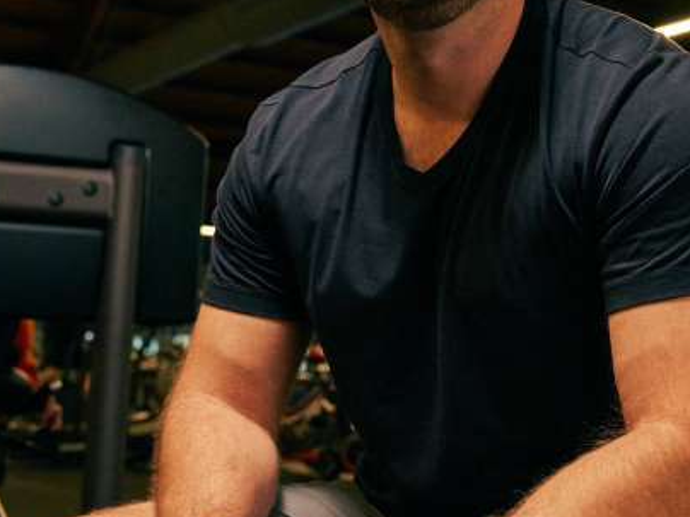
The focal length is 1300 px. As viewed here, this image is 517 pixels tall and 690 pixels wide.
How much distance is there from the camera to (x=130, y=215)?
2042 mm

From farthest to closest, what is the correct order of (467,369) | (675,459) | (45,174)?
(45,174)
(467,369)
(675,459)

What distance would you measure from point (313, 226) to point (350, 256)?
0.20ft

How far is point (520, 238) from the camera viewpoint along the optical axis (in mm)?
1109

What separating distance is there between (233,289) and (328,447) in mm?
5954

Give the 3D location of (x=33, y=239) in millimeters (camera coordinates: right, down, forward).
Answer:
(-485, -29, 2048)

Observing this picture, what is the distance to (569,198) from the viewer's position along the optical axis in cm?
110

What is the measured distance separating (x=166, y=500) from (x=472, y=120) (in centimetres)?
44

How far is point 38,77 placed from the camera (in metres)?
2.07

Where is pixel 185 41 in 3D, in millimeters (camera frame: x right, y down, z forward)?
(-1140, -1553, 9395)

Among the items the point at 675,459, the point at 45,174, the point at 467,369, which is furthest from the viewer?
the point at 45,174

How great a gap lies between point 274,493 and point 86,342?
23.3 ft

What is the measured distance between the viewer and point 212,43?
30.3 feet

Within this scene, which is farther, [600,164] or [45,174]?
[45,174]

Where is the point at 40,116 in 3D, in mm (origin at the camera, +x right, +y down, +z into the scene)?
(-475, -221, 2055)

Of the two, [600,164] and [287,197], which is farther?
[287,197]

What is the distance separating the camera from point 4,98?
203 centimetres

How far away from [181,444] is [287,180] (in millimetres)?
275

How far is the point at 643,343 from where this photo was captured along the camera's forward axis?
3.33 ft

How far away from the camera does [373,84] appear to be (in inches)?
50.8

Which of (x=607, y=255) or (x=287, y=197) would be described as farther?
(x=287, y=197)

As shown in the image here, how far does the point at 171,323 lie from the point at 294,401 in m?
5.58

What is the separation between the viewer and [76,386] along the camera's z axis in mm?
9456
